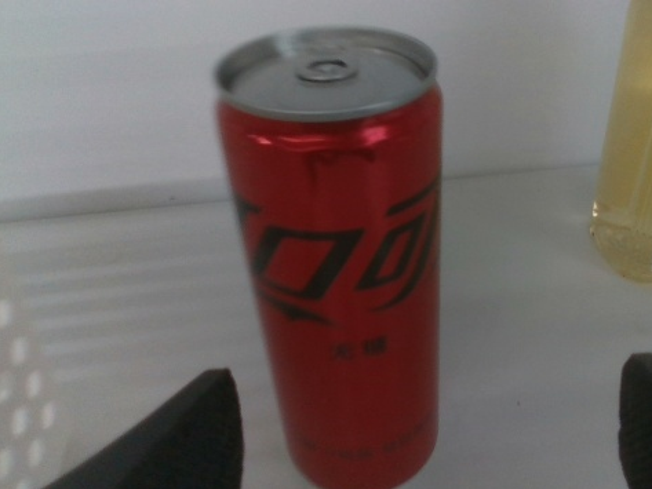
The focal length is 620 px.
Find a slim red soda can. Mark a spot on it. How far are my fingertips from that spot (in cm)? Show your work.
Where the fingertips would meet: at (434, 409), depth: about 11.9 cm
Slim red soda can: at (328, 105), depth: about 13.6 cm
Ahead = object depth - fingertip depth = 13.6 - 11.9 = 1.7 cm
Right of the fingertips: about -2.2 cm
Down from the fingertips: about -6.2 cm
Total distance = sqrt(ahead^2 + right^2 + down^2) = sqrt(1.7^2 + (-2.2)^2 + (-6.2)^2) = 6.8 cm
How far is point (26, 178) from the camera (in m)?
0.361
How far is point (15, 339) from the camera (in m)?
0.201
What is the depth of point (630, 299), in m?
0.295
